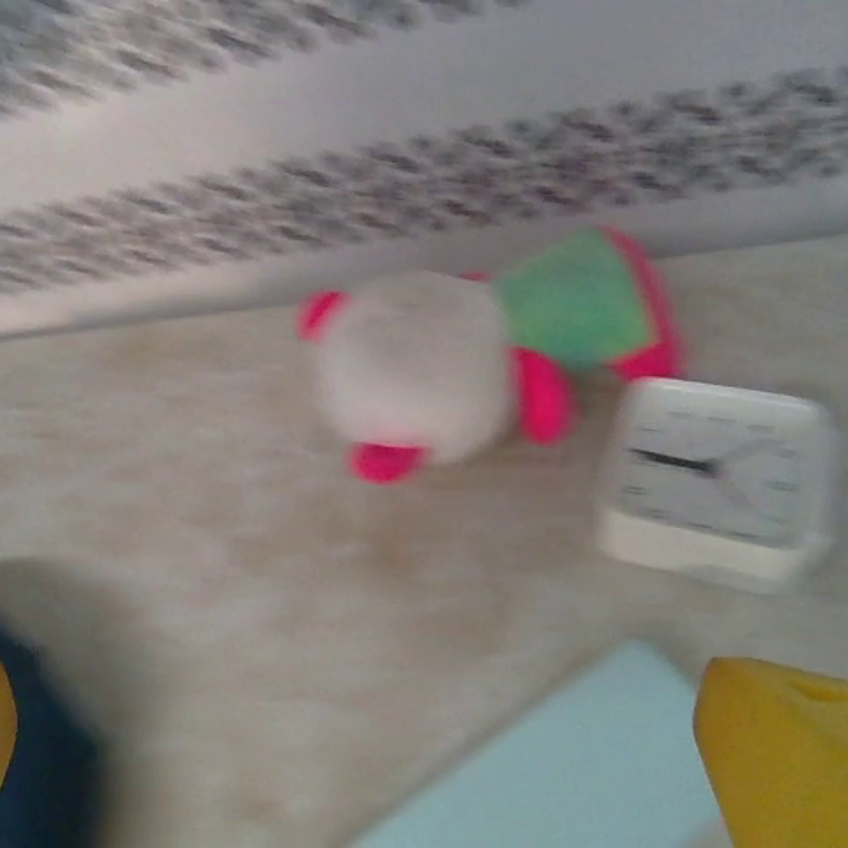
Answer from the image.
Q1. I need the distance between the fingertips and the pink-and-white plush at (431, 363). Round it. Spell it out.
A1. Twenty-seven centimetres.

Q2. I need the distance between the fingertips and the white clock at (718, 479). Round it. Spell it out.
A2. Twenty-eight centimetres.

